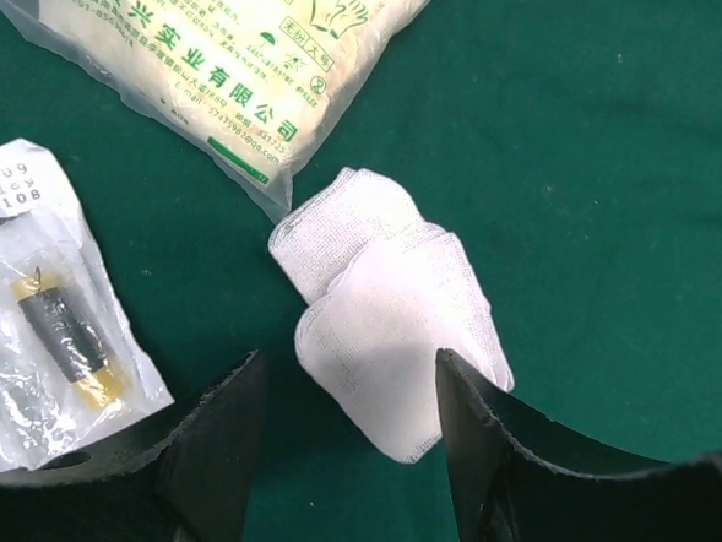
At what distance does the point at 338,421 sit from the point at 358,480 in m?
0.023

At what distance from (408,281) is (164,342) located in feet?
0.262

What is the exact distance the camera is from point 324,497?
0.162m

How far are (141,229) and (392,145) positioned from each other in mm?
85

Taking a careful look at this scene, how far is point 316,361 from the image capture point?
14.9 centimetres

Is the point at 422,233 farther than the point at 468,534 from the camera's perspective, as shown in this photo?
Yes

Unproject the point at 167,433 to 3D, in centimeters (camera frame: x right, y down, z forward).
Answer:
(-3.4, 2.9, 8.5)

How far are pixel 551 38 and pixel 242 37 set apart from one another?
4.65 inches

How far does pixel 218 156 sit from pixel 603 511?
5.07 inches

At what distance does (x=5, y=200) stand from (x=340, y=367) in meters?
0.106

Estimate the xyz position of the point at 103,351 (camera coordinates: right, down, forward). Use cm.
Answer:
(-7.5, 2.3, 14.0)

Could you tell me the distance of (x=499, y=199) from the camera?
176 mm

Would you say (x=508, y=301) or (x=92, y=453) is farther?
(x=508, y=301)

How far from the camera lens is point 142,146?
5.70 inches

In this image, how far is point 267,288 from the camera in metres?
0.156

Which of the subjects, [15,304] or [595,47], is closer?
[15,304]

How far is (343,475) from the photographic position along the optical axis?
0.538ft

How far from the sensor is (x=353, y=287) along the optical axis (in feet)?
0.511

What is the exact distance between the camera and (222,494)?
0.100 meters

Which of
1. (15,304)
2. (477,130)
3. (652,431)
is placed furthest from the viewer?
(652,431)

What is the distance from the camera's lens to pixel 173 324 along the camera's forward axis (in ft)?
0.489

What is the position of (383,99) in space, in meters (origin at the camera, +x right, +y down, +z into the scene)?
(0.008, -0.058, 0.163)

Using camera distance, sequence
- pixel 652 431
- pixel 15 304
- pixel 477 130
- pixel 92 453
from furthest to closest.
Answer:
pixel 652 431
pixel 477 130
pixel 15 304
pixel 92 453
